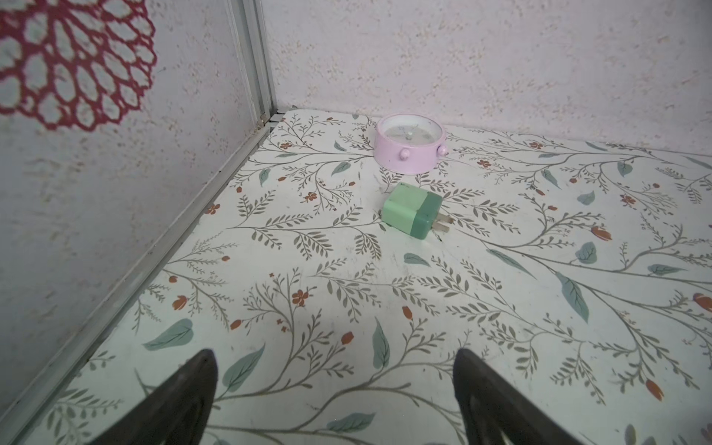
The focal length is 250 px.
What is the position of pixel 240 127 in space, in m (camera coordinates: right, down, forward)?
(-0.157, -0.140, 0.400)

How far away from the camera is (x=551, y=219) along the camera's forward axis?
9.31 inches

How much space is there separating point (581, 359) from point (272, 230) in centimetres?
24.5

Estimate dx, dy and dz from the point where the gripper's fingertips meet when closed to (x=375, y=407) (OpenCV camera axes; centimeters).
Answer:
(2.2, 5.4, 5.3)

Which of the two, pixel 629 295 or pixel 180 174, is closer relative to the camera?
pixel 629 295

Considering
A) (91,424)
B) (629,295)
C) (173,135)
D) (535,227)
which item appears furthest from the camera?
(173,135)

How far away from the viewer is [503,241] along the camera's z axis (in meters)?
0.222

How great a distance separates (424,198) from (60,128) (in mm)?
307

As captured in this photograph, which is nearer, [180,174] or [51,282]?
[51,282]

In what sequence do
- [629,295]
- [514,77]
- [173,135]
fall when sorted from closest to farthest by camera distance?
1. [629,295]
2. [173,135]
3. [514,77]

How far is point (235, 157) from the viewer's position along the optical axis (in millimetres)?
326

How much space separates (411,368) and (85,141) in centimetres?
31.3

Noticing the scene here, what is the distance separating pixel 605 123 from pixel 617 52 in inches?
3.17

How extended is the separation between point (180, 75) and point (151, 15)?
0.178 feet

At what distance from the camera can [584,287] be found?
0.628 ft

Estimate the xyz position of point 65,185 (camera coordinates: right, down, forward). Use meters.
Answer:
(-0.227, -0.028, 0.206)

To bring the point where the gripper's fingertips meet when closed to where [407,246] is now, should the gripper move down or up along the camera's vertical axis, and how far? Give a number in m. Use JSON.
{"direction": "up", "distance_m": 0.029}

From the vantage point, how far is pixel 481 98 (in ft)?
1.177

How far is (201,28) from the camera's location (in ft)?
1.025

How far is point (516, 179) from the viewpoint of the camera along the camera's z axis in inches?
10.80

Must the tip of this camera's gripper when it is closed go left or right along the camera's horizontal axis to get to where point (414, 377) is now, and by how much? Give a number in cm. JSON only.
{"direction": "right", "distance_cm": 4.8}

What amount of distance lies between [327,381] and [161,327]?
0.418ft

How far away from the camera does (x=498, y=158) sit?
0.984 feet

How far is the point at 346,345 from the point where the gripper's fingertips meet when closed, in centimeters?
8.1

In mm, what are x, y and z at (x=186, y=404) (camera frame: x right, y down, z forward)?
(-46, 52, 75)

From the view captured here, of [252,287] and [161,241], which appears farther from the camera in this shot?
[161,241]

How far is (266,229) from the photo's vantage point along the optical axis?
0.788ft
